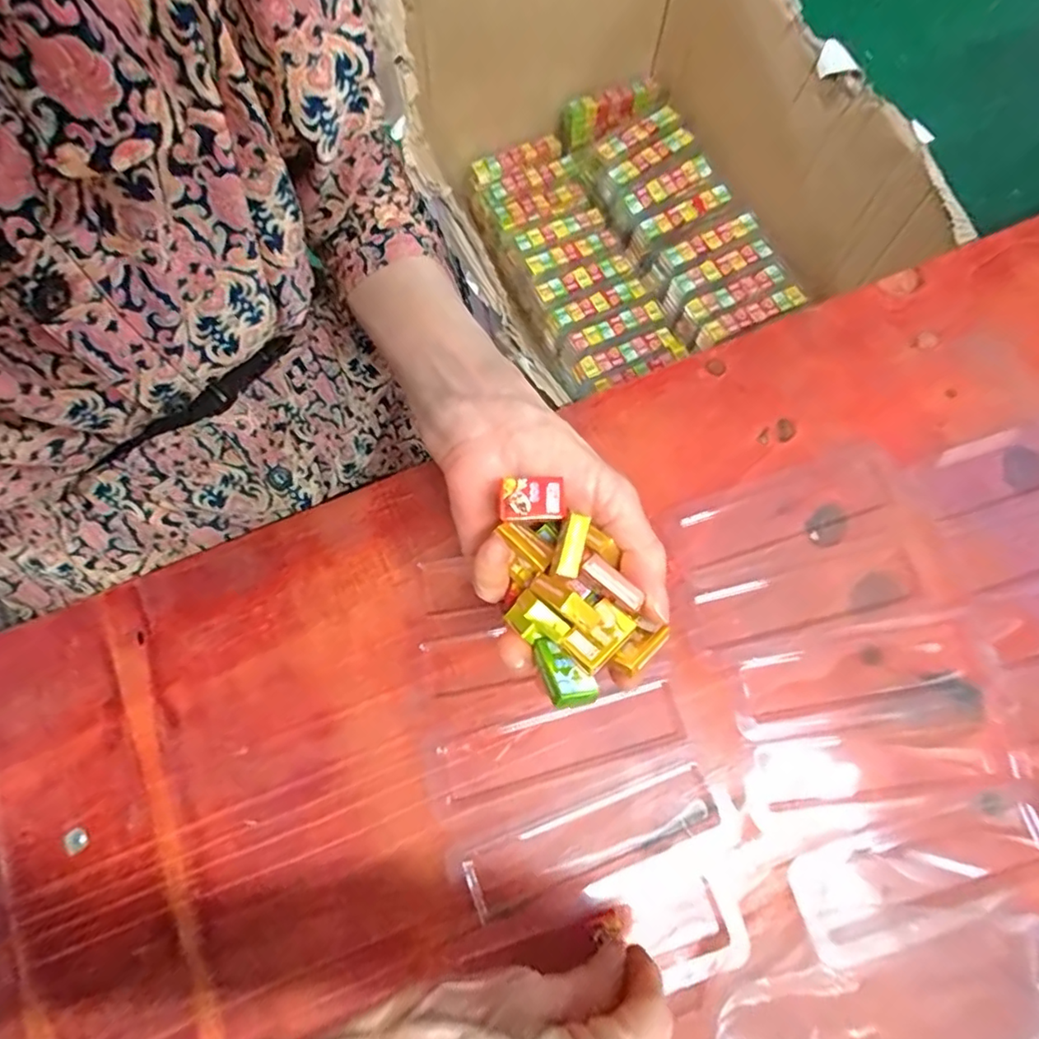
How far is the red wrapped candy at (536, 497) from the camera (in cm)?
22.4
